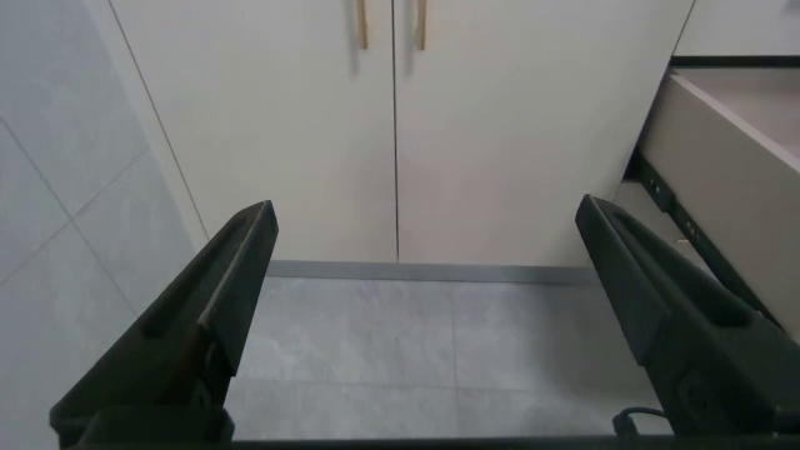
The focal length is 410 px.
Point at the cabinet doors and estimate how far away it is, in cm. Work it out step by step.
Position in the image: (500, 113)
Endpoints: (395, 133), (638, 133)
Size in pixels = 638 - 395 = 243 px
Real size ≈ 41.2 cm
Distance = focal length · real size / size in pixels = 410 · 41.2 / 243 = 69.5 cm
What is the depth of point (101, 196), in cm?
64.0
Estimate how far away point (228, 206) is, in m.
0.84
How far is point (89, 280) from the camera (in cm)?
62.3
